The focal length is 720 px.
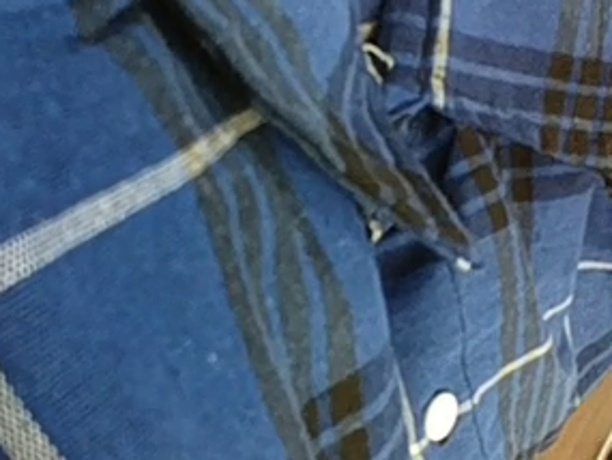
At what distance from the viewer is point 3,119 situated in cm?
7.6

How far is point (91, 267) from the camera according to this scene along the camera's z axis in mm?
80

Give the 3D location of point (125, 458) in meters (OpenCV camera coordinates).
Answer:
(-0.020, 0.025, 0.075)

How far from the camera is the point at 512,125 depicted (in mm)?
184

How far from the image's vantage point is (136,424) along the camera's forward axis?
7.7 centimetres

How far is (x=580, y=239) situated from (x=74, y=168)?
0.602 ft

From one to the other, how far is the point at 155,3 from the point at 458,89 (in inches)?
3.68

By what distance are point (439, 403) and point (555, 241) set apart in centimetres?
6.8

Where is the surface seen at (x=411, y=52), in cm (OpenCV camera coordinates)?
(2.5, -4.2, 16.8)

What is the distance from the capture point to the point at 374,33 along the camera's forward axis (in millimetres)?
172

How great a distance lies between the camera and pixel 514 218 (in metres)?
0.196

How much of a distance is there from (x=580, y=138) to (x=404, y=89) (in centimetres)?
6.2

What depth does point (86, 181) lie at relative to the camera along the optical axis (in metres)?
0.083

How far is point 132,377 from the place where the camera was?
7.9 centimetres

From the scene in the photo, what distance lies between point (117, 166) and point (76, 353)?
24 mm

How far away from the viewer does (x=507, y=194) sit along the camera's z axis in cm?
19.4

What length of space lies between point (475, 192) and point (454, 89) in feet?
0.092

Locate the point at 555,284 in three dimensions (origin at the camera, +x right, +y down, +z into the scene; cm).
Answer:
(7.9, 1.7, 21.9)
